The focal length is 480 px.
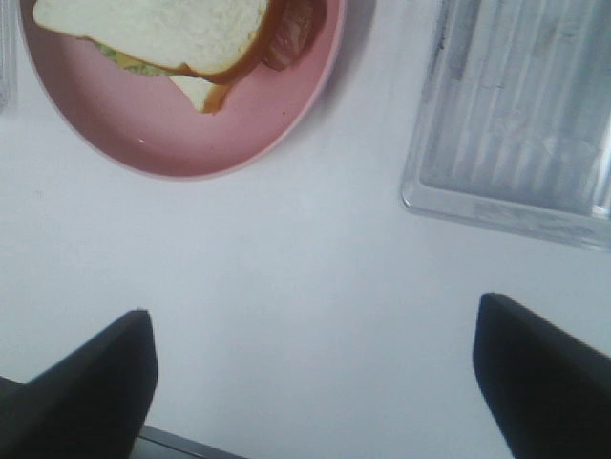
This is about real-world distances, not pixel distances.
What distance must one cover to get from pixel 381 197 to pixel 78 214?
22.3 centimetres

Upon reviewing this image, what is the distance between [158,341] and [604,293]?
29.7 cm

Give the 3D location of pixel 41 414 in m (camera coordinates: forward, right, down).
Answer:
(0.074, -0.040, 0.031)

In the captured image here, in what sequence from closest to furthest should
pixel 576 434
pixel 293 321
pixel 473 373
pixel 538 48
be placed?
pixel 576 434, pixel 538 48, pixel 473 373, pixel 293 321

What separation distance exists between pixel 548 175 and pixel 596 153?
0.083ft

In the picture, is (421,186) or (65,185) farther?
(65,185)

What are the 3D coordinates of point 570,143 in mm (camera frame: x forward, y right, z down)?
(259, 143, -37)

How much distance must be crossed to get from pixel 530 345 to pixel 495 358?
15mm

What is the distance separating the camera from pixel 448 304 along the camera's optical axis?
296 millimetres

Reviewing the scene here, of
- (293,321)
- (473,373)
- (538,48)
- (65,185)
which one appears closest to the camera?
(538,48)

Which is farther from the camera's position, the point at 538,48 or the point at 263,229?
the point at 263,229

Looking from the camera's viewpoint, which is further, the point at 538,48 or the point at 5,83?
the point at 5,83

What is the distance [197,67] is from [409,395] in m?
0.241

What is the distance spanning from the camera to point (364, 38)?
275 mm

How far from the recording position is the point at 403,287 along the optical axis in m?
0.302

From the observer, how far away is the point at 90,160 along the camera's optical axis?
0.342m

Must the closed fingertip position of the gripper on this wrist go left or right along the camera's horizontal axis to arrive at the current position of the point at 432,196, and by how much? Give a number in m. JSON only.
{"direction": "right", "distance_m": 0.076}

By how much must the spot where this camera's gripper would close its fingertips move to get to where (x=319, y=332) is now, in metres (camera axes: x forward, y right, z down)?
(0.203, 0.009, 0.050)

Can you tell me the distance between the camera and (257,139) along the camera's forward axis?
29.4 centimetres

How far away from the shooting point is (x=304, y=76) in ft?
0.922

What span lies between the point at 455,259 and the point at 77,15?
0.254 metres

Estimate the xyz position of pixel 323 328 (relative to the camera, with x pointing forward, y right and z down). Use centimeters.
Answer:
(32.2, 1.2, 7.8)

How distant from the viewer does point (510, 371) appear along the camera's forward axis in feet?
0.332

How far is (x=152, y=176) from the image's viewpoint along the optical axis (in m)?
0.297

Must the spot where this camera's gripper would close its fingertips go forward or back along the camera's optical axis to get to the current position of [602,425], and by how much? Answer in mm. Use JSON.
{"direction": "back", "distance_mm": 48}

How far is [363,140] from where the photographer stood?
28.8cm

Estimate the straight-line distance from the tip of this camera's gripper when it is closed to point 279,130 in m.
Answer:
0.181
